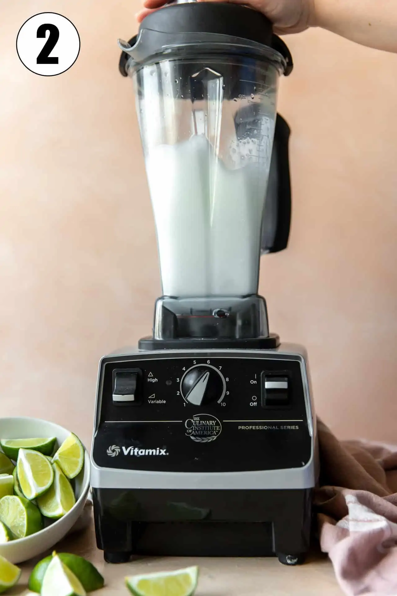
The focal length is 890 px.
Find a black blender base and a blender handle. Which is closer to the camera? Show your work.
Black blender base: pixel (202, 530), depth: about 75.5 cm
Blender handle: pixel (277, 193), depth: about 92.7 cm
Comparison: 75.5 < 92.7
Closer: black blender base
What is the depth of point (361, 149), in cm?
110.0
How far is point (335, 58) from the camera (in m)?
1.107
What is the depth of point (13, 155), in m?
1.098
